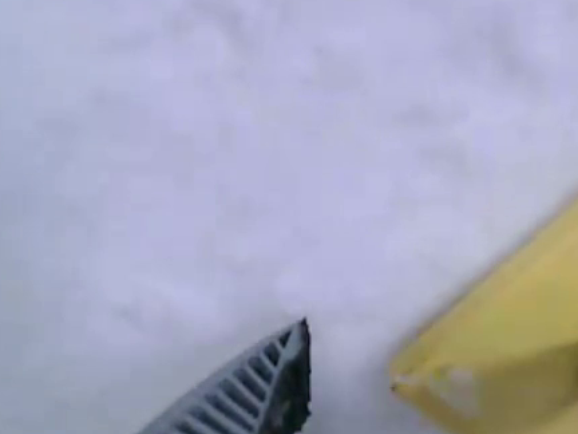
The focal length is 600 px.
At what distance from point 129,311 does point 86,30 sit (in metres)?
0.055

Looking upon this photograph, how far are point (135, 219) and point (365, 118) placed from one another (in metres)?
0.049

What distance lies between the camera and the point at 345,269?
0.122 metres

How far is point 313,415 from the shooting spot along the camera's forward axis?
13.6cm

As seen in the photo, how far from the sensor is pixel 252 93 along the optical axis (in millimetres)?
110

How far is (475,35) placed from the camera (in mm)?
104

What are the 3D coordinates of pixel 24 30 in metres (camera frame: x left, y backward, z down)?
(0.045, -0.109, -0.032)

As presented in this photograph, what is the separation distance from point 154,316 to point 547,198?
3.27 inches

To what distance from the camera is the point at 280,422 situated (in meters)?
0.103

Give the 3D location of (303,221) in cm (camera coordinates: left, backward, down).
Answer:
(-0.3, -11.9, 0.1)

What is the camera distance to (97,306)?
129mm

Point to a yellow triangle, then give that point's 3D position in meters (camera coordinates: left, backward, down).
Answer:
(558, 303), at (-0.053, -0.114, 0.017)

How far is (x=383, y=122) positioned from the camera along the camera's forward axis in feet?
0.362

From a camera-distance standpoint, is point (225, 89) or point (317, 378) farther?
point (317, 378)

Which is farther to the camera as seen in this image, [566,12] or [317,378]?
[317,378]

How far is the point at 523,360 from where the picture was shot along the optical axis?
0.389 feet

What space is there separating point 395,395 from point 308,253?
0.131 feet
